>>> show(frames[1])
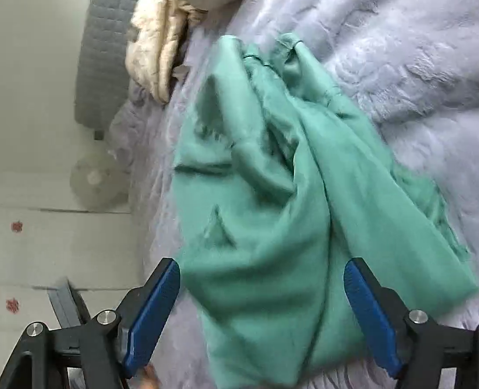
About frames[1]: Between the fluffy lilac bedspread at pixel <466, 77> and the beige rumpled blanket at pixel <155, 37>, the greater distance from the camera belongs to the beige rumpled blanket.
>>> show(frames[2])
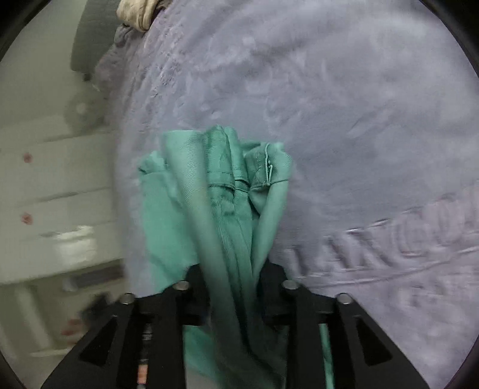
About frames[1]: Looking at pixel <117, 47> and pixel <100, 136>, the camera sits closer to pixel <117, 47>.
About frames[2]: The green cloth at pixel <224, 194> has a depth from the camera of 0.10 m.
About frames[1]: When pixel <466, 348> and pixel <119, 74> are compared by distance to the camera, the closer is pixel <466, 348>.
